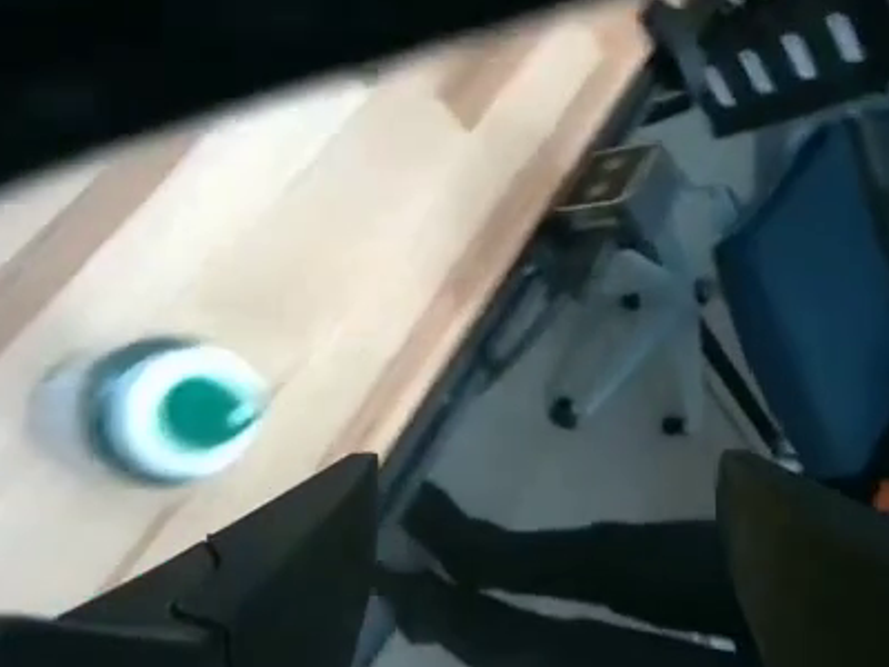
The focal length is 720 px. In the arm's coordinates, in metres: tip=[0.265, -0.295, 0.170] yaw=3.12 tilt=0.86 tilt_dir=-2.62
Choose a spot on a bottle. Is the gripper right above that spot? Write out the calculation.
Bottle: pixel (174, 407)
Going straight down, the gripper lands at: (165, 445)
Error right in the image ≈ 0.003 m
Error up in the image ≈ 0.011 m
Image right, in the arm's axes = (cos(yaw), sin(yaw)) = (cos(3.12), sin(3.12)) = (-1.000, 0.022)
Image up, in the arm's axes = (-sin(yaw), cos(yaw)) = (-0.022, -1.000)
Move = error right × image right + error up × image up = 0.003 × (-1.000, 0.022) + 0.011 × (-0.022, -1.000) = (-0.003, -0.011) m
Goal = tip + move = (0.265, -0.295) + (-0.003, -0.011) = (0.262, -0.306) m
Distance to move = √((-0.003)² + (-0.011)²) = 0.011 m
Lined up (within 0.02 m)? 0.011 < 0.02, so yes
